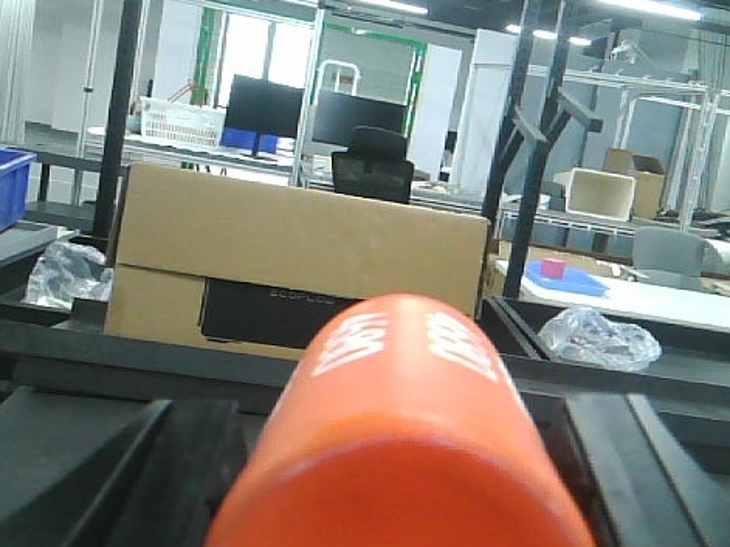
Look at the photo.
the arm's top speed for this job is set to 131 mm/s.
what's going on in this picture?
a gripper's camera looks past a bright orange cylinder toward a cardboard box on a dark surface, with desks, monitors and a chair in a workspace behind it.
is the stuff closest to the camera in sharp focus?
no, the closest things look soft and blurry.
For the spot at [712, 371] and the spot at [113, 250], how much farther from the camera is the first in meters?
0.610
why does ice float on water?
ice is less dense than liquid water because water expands when it freezes.
Hey, which is nearer the camera, the spot at [335, 470] or the spot at [186, 264]?
spot at [335, 470]
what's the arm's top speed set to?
131 mm/s
How far is the spot at [113, 250] located from the orange can at [403, 512] in meters?
1.108
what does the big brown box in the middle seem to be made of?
it looks like it's made of cardboard.
